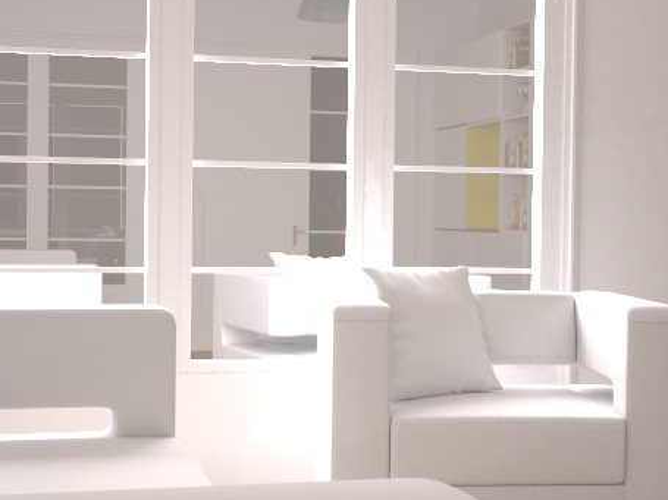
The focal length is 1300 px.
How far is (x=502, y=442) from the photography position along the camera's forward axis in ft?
13.0

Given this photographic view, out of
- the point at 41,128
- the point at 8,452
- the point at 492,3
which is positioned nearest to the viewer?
the point at 8,452

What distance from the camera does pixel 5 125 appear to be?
484 cm

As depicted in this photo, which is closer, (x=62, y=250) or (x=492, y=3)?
(x=62, y=250)

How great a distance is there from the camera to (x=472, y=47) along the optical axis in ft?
17.3

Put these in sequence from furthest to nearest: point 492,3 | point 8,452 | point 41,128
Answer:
point 492,3 > point 41,128 > point 8,452

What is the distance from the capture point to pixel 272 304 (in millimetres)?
5103

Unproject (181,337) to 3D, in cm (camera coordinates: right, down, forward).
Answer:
(-58, 34, 498)

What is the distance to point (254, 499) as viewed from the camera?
45.2 inches

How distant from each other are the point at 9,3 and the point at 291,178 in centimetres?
124

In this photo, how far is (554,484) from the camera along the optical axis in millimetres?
4000

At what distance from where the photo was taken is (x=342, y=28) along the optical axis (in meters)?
5.14

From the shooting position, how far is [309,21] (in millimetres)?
5109

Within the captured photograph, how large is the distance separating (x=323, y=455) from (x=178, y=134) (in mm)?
1429

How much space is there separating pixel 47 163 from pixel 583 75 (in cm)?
218

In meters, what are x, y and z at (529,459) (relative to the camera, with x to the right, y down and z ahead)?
(0.60, 0.64, 3.96)

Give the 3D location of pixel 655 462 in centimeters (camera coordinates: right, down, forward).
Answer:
(99, 66, 401)

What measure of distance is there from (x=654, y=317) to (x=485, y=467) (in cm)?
70

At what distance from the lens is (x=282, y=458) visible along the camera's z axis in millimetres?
5080

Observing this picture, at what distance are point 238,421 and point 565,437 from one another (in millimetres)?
1519

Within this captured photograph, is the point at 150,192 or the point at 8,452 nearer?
the point at 8,452

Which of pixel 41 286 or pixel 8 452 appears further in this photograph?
pixel 41 286

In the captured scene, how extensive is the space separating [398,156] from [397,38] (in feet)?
1.54
